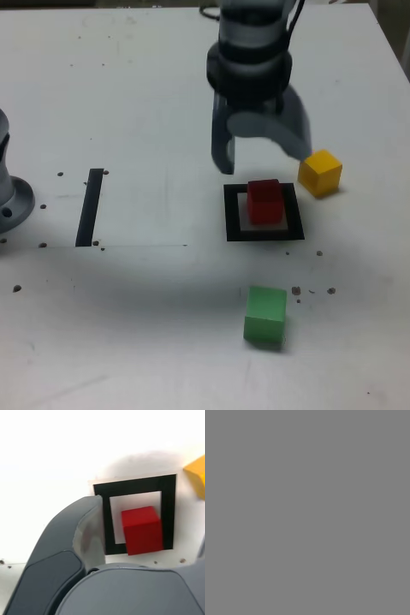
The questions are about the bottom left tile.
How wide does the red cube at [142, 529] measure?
1.6 inches.
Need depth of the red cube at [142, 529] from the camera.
7.0 inches.
